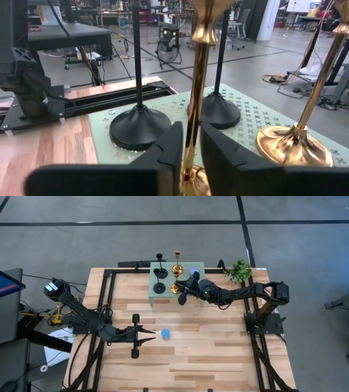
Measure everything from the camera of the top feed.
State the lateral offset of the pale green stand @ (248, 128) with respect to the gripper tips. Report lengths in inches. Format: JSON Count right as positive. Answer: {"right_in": 2.9}
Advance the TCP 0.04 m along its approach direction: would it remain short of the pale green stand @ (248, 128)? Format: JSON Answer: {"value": true}
